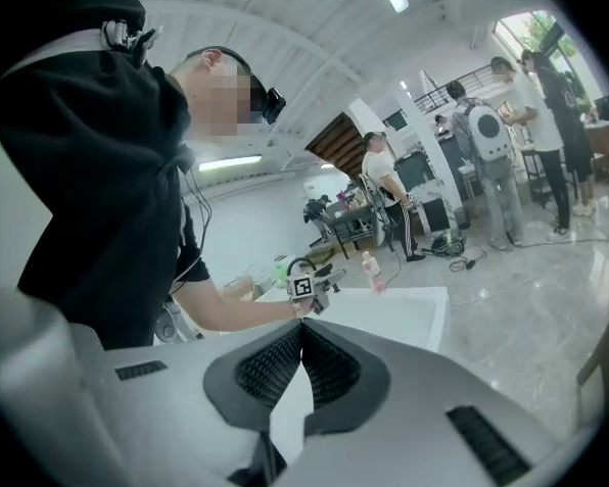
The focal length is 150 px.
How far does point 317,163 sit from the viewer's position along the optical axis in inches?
179.77

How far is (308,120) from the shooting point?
264.7 cm

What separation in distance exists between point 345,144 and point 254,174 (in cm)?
244.7

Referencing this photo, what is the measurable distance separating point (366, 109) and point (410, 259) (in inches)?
146.15

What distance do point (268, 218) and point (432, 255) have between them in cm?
352.1

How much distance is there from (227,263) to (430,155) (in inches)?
165.74

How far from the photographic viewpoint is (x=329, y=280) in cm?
49.1

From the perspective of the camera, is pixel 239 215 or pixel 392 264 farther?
pixel 239 215

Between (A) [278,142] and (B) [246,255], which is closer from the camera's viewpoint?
(A) [278,142]

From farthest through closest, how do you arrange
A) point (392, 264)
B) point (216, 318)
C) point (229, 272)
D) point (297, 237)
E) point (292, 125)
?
point (297, 237) → point (229, 272) → point (292, 125) → point (392, 264) → point (216, 318)

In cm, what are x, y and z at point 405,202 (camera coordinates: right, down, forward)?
(106.9, -43.0, 143.7)

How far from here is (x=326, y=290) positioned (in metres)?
0.485

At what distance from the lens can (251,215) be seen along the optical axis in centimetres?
364.8

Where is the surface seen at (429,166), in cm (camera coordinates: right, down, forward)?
(212.4, -128.6, 202.0)

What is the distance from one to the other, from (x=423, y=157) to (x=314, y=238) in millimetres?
3389

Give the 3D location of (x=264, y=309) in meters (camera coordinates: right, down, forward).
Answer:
(-0.126, 0.208, 0.452)

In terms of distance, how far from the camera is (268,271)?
12.003 feet

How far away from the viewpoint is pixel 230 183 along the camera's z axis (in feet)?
10.571

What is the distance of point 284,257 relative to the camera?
3885mm

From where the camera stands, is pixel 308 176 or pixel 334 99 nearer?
pixel 334 99

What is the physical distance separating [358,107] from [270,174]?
2667mm

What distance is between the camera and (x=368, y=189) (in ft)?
5.215

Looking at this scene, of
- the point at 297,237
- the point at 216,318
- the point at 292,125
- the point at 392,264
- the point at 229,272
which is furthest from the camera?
the point at 297,237
